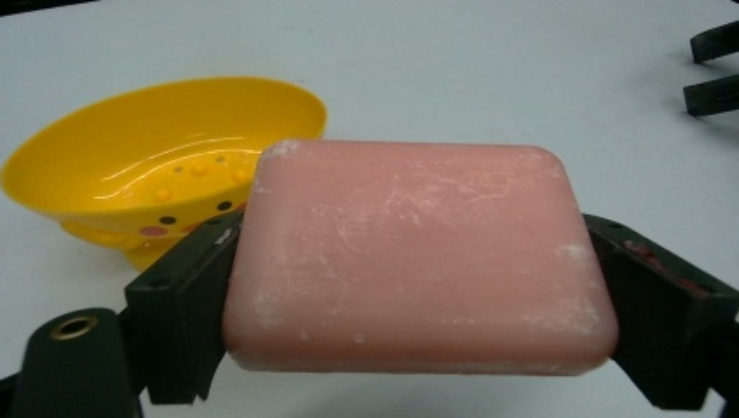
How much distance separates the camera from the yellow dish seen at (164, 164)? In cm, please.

About 18.8 centimetres.

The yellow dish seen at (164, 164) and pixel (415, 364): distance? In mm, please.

Approximately 170 millimetres.

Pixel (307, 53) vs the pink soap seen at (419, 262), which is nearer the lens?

The pink soap seen at (419, 262), by the look of it.

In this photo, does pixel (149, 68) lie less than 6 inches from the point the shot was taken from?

No

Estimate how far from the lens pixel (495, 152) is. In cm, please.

I'd estimate 9.0 centimetres.

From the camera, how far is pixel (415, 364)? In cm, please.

That's 6.9 centimetres.

